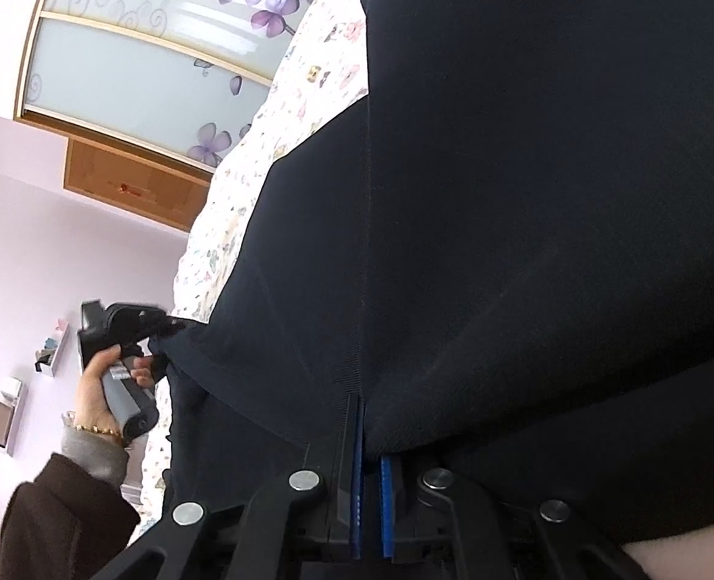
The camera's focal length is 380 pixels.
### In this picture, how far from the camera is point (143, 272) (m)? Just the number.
2.96

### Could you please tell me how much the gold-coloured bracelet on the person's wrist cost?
I'm sorry, but the bracelet's price can't be told from this photo.

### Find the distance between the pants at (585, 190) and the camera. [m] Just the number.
0.08

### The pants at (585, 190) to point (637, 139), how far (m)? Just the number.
0.02

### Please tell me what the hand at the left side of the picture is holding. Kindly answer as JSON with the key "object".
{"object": "a black and grey handheld gripper-like device"}

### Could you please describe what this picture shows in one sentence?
A gripper's jaws are at the edge of a large piece of dark fabric spread over a floral-print cover, while a hand on the left holds another gripper-like device at the fabric's far side, in a room with pale walls and a cabinet with flower-decorated panels.

